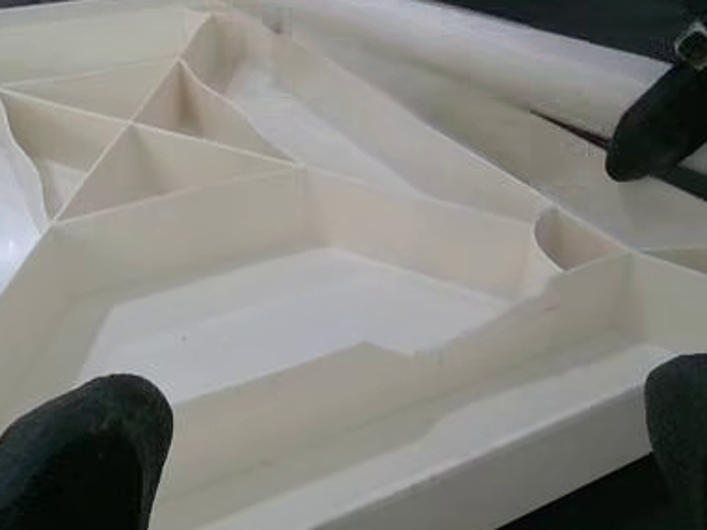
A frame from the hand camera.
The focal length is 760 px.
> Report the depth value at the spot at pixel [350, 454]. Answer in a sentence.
From the lens, the spot at pixel [350, 454] is about 7.8 inches away.
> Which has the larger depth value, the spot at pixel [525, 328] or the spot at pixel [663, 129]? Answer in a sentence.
Of the spot at pixel [525, 328] and the spot at pixel [663, 129], the more distant from the viewpoint is the spot at pixel [663, 129].
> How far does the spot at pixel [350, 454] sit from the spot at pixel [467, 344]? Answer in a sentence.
The segment joining the spot at pixel [467, 344] and the spot at pixel [350, 454] has a length of 1.9 inches.
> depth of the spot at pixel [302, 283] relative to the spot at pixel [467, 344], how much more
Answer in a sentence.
Along the optical axis, the spot at pixel [302, 283] lies beyond the spot at pixel [467, 344] by 2.6 inches.
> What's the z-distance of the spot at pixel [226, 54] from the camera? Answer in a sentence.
The distance from the camera to the spot at pixel [226, 54] is 19.8 inches.
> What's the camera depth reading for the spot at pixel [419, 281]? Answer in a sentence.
The camera is separated from the spot at pixel [419, 281] by 11.3 inches.
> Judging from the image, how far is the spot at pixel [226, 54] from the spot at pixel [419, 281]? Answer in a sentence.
The segment joining the spot at pixel [226, 54] and the spot at pixel [419, 281] has a length of 11.2 inches.
